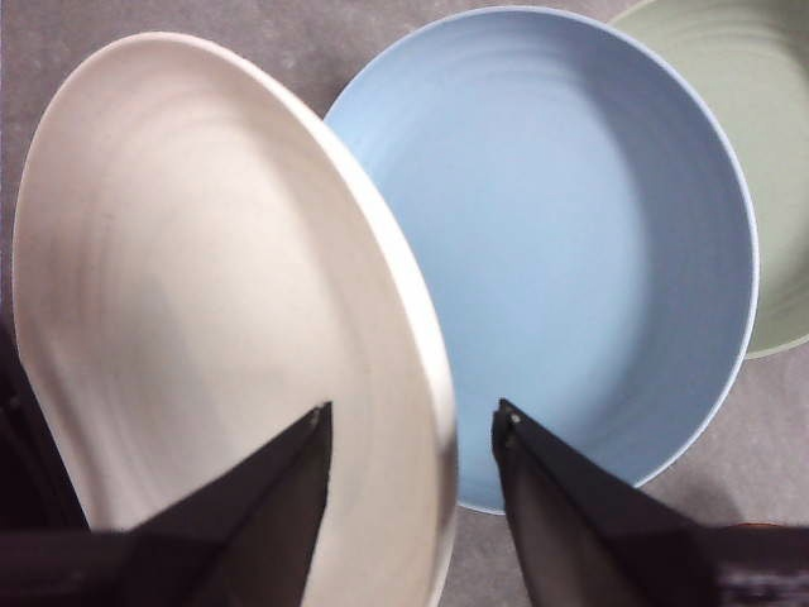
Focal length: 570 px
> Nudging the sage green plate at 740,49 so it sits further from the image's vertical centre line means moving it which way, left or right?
right
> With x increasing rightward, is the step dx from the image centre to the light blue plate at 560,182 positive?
yes
